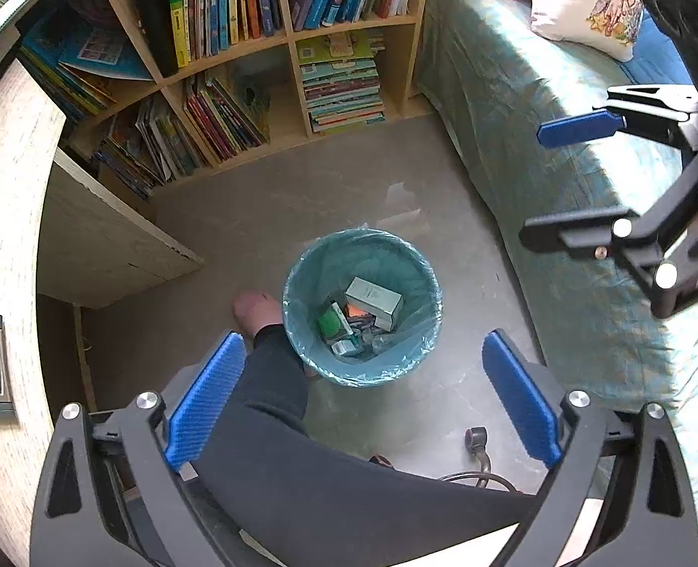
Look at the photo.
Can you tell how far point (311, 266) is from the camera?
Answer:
50.7 centimeters
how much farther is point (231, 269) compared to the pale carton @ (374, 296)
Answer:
12.6 centimeters
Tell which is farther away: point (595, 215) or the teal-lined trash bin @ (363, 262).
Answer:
the teal-lined trash bin @ (363, 262)
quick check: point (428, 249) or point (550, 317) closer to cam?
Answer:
point (550, 317)
